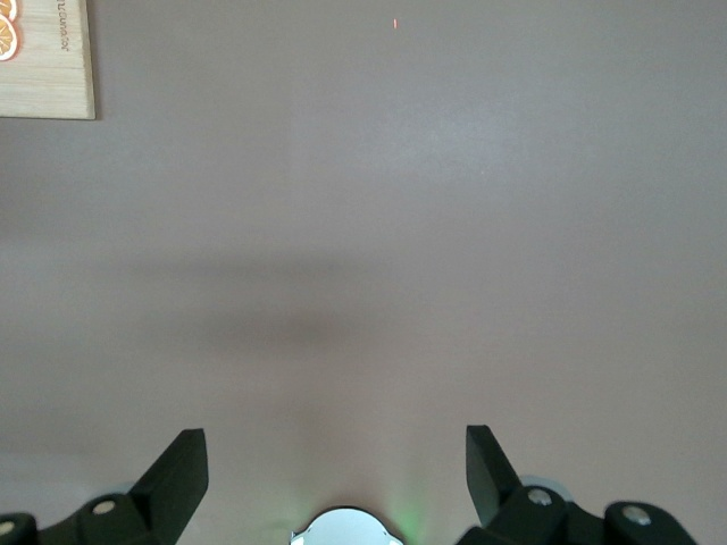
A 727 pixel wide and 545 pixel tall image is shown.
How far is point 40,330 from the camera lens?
672 mm

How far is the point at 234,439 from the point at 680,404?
2.298ft

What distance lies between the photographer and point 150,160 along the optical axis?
61.7cm

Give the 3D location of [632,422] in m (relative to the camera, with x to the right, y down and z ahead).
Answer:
(0.415, 0.232, 0.679)

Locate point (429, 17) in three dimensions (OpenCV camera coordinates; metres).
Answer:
(0.083, -0.336, 0.571)

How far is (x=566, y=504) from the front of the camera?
0.335 ft

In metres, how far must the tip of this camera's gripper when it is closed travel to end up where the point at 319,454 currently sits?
0.591

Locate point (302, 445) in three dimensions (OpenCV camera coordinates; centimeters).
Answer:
(-10.2, 27.5, 70.2)

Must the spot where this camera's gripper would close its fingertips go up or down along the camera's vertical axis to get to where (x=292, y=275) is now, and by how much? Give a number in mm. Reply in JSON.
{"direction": "up", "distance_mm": 58}

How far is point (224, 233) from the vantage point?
0.635m

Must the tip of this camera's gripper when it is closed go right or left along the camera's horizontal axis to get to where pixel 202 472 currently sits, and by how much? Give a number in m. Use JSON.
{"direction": "left", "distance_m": 0.045}

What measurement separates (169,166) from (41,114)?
0.618 ft

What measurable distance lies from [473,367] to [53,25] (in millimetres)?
753

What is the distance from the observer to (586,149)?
600 mm

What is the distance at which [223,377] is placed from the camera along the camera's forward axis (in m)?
0.681

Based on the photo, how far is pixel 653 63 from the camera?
57.6 centimetres

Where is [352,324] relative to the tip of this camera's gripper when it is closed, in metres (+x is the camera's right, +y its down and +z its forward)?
(-0.010, 0.015, 0.495)

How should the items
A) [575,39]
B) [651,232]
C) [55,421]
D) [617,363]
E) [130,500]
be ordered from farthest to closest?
[55,421] > [617,363] > [651,232] > [575,39] > [130,500]

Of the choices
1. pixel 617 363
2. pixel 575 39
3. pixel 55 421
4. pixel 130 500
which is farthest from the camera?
pixel 55 421

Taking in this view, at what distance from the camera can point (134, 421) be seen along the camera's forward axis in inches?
27.55

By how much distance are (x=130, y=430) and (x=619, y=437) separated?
780 mm

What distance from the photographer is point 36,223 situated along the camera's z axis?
638 millimetres

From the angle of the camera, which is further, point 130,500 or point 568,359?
point 568,359

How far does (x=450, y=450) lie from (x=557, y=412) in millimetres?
176

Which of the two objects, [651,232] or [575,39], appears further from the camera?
[651,232]

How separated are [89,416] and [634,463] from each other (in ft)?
2.875

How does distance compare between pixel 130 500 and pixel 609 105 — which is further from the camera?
pixel 609 105
